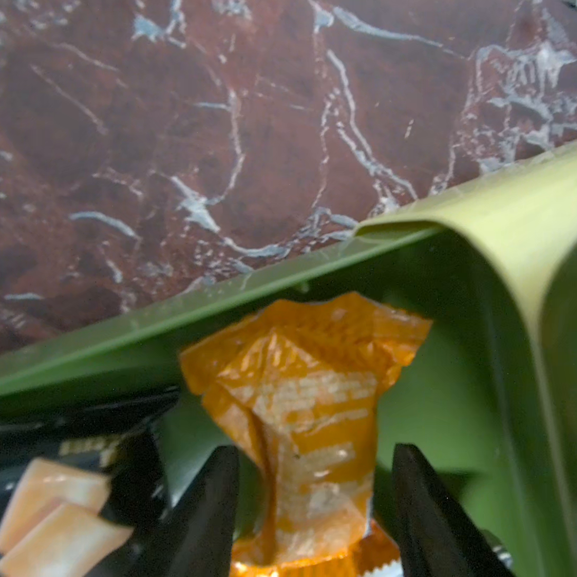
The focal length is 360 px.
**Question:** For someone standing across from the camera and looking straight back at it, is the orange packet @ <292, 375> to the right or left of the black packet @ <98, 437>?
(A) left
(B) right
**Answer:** (A) left

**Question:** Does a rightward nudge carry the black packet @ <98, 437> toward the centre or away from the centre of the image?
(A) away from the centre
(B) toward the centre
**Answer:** (B) toward the centre

